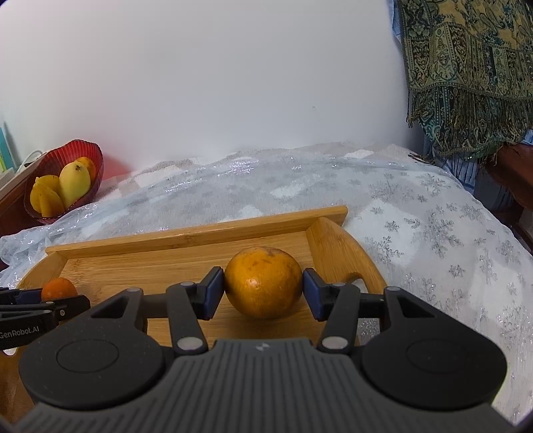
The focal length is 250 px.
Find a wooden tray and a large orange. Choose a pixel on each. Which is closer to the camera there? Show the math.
Wooden tray: pixel (150, 262), depth ≈ 22.5 cm
Large orange: pixel (263, 277), depth ≈ 12.2 cm
Compare the depths: 12.2 < 22.5
Answer: large orange
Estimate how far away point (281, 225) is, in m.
0.229
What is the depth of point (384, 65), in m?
0.434
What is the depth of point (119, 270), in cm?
21.8
